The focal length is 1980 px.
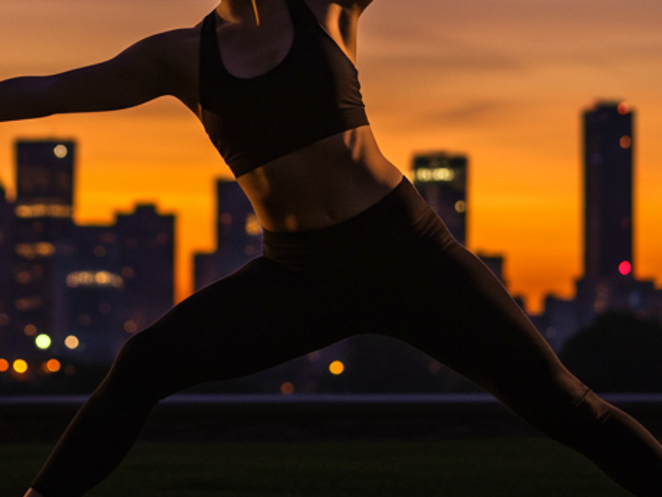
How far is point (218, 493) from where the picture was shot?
10.6 metres

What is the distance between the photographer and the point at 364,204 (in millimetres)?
4795

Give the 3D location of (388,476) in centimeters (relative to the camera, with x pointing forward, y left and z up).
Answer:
(1234, -35, -141)

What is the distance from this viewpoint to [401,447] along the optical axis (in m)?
16.3

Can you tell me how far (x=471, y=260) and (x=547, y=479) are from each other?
7.27 metres

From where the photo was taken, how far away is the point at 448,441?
17.2 m

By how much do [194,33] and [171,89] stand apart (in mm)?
156

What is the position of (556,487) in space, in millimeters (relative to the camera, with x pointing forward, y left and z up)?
(11159, -1253, -1330)

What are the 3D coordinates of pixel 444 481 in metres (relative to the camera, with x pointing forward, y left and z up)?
(11.77, -0.67, -1.37)

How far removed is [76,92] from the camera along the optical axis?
4869 millimetres

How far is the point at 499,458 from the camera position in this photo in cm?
1444

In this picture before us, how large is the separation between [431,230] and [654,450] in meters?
0.85

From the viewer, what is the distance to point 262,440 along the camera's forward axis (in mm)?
17345

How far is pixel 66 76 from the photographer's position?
4.90 m

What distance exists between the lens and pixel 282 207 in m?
4.79

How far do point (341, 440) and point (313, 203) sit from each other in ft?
42.3

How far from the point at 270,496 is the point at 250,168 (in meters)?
5.79

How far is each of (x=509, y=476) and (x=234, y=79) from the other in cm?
787
